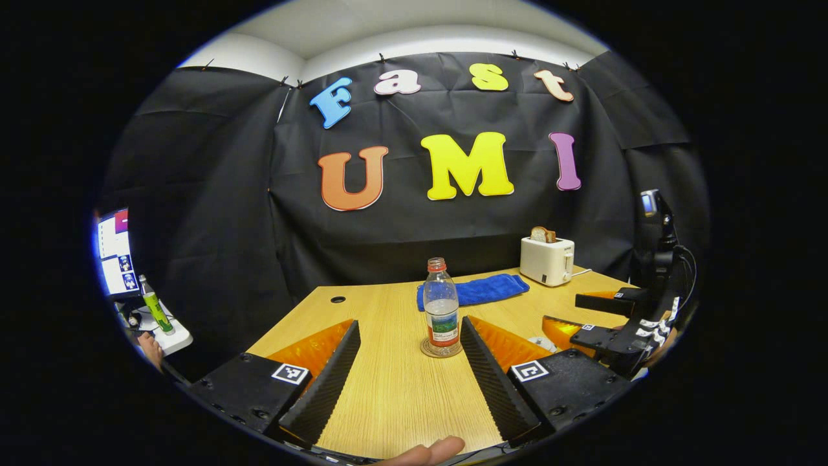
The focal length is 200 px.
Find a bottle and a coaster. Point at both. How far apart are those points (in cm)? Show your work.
Bottle: pixel (442, 316), depth: about 32.2 cm
Coaster: pixel (441, 354), depth: about 32.6 cm
Offset in the image plane: about 9.8 cm
Depth offset = 32.6 - 32.2 = 0.4 cm
Total distance = sqrt(offset in the image plane^2 + depth offset^2) = sqrt(9.8^2 + 0.4^2) = 9.8 cm
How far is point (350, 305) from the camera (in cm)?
58.4
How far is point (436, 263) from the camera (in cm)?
32.7
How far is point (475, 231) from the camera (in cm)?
72.3
